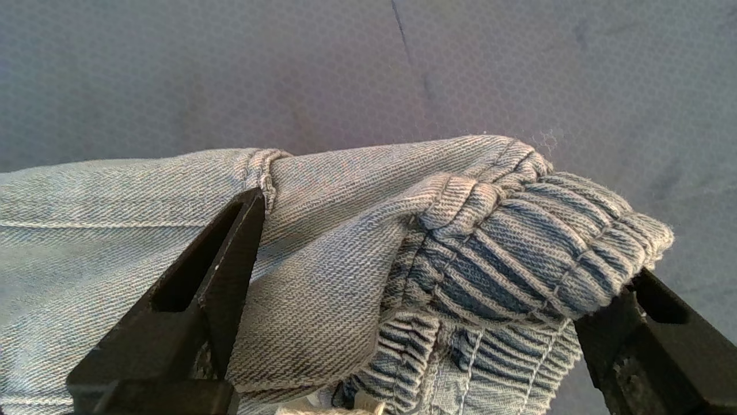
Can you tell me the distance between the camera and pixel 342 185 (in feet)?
0.414

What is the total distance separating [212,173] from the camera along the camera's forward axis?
0.136 metres

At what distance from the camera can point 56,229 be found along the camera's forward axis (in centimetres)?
14.3

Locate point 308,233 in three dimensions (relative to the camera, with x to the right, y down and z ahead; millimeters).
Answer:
(-21, 8, 126)

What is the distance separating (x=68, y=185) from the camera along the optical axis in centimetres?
14.3

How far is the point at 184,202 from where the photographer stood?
0.134 metres

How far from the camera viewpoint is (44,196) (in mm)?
143

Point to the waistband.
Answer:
(536,241)

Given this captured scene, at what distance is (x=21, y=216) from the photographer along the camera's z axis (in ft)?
0.470

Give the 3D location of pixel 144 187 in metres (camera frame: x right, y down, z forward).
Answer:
(-0.085, -0.008, 0.138)

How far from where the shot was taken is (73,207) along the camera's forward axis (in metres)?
0.142
